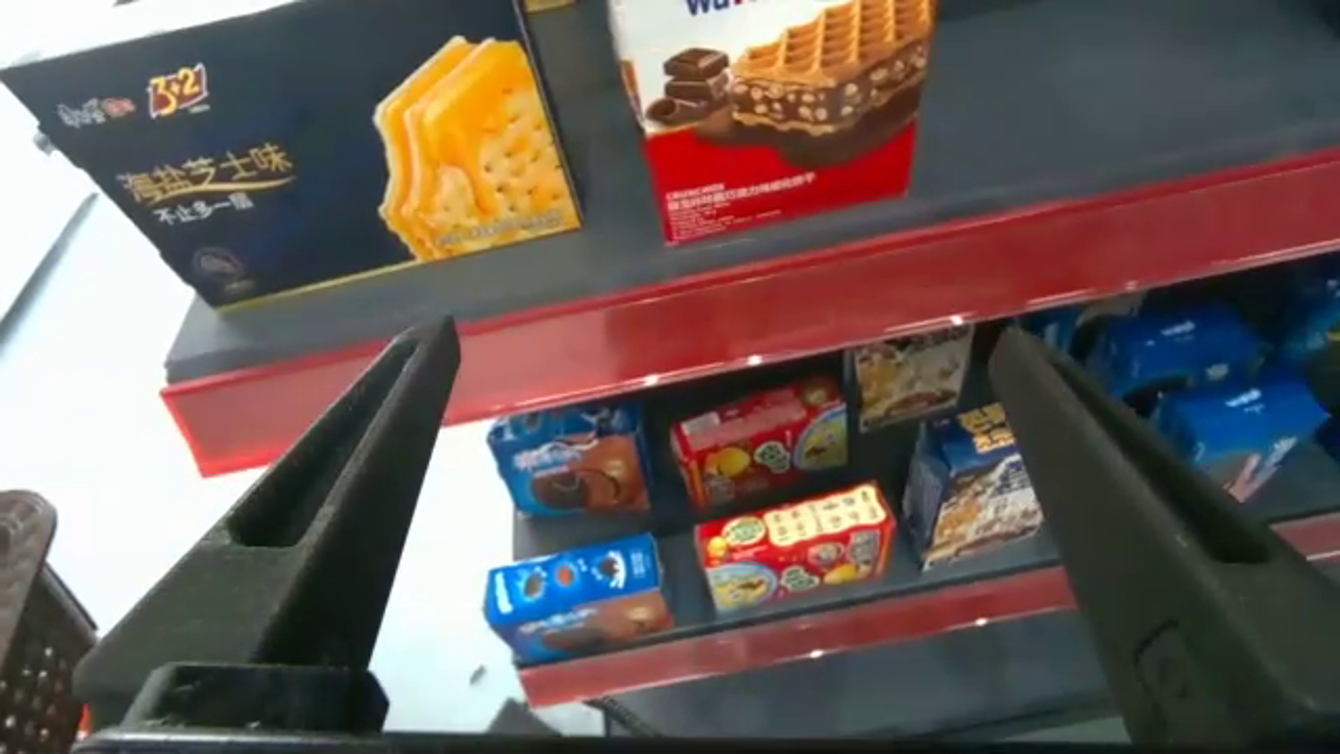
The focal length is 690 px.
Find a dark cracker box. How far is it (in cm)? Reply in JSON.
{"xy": [315, 145], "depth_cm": 22.7}
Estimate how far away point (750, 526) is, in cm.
50.4
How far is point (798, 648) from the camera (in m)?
0.543
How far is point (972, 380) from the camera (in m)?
0.627
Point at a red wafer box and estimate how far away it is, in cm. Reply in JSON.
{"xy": [775, 105], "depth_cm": 22.0}
